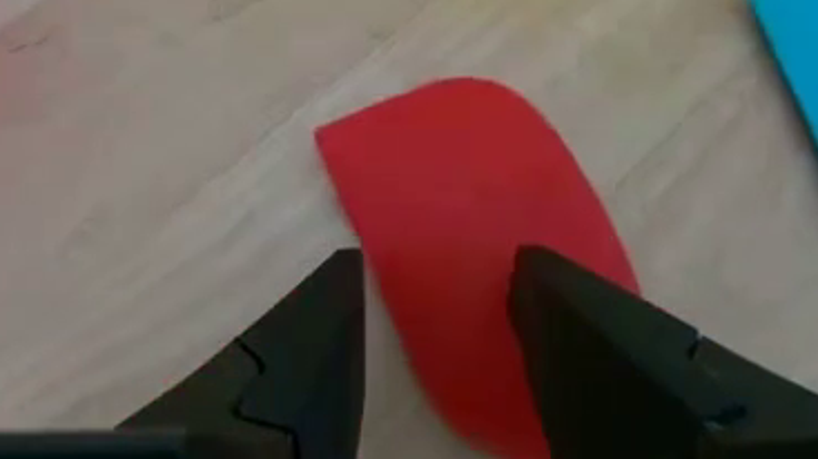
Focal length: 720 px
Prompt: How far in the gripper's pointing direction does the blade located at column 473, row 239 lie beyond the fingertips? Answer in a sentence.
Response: Measured along the approach axis, the fingertips are short of the blade located at column 473, row 239 by 0.005 m.

